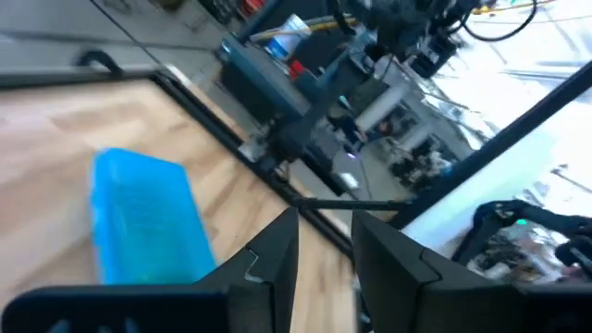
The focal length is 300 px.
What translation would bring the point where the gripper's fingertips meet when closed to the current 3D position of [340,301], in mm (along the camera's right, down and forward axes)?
(104, 333, 694)

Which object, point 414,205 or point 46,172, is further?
point 414,205

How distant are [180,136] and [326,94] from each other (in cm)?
39.8

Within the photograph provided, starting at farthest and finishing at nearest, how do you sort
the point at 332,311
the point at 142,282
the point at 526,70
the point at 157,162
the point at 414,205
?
the point at 526,70 → the point at 414,205 → the point at 332,311 → the point at 157,162 → the point at 142,282

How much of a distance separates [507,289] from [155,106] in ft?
2.872

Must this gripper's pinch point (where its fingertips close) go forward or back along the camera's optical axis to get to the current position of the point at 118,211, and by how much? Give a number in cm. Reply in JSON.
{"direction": "forward", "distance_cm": 27.7}

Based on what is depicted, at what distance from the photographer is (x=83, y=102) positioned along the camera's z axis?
58.5 cm

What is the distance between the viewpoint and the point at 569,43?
416.9 centimetres

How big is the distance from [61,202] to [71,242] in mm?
67

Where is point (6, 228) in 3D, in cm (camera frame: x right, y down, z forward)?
(-33.1, 6.5, 33.6)

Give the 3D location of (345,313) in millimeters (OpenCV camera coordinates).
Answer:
(123, 373, 779)

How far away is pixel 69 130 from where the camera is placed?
50.7 cm

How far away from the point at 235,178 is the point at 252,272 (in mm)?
803

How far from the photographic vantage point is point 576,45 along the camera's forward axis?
163.52 inches

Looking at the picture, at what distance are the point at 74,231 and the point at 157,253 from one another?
0.116 meters

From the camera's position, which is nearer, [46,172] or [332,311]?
[46,172]

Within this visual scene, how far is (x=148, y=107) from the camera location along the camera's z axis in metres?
0.758

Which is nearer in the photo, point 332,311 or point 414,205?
point 332,311

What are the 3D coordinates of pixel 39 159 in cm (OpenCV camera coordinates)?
(-37.3, -1.6, 42.6)

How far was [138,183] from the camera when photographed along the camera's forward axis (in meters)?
0.448

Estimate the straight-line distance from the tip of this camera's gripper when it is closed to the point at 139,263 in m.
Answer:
0.332

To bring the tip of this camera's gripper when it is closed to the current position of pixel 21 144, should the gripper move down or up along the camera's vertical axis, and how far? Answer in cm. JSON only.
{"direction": "up", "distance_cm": 5.6}

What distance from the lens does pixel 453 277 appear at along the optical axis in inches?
2.37

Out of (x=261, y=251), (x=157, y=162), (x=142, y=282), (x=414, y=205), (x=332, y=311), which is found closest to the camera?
(x=261, y=251)

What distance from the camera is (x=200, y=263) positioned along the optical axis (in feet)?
1.412

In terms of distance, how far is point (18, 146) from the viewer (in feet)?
1.368

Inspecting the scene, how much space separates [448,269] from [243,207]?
741 mm
